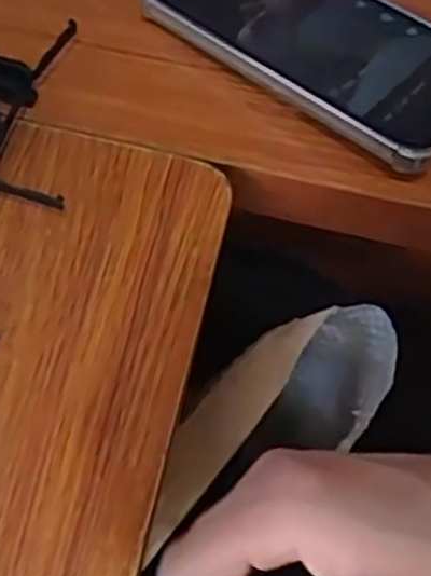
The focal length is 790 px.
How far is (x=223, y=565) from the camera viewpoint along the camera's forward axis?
0.214m

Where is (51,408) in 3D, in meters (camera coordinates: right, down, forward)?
(-0.062, 0.045, 0.291)

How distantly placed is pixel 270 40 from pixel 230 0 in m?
0.032

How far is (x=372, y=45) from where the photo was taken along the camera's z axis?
38.3 centimetres

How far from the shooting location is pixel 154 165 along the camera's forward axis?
13.87 inches

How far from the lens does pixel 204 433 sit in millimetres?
351

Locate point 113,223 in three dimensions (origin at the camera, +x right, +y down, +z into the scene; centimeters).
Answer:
(-4.4, -2.7, 33.5)

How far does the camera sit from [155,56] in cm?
39.4

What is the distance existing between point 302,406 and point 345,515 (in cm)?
21.4

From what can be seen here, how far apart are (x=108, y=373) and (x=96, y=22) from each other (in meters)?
0.195

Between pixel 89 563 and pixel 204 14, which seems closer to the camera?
pixel 89 563

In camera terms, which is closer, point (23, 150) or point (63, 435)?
point (63, 435)

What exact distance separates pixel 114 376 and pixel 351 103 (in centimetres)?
16.4

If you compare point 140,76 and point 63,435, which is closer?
point 63,435

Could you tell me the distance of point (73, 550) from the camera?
265 millimetres

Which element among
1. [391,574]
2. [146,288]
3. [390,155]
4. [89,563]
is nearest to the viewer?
[391,574]

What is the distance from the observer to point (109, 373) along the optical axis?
30.1cm

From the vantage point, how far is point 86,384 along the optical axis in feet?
0.975

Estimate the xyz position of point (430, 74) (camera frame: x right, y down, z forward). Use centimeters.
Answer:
(9.7, -9.7, 37.6)

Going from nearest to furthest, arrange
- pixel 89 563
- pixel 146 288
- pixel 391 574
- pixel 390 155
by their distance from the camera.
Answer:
pixel 391 574 < pixel 89 563 < pixel 146 288 < pixel 390 155

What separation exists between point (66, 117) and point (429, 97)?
164mm

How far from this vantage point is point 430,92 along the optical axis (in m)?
0.369
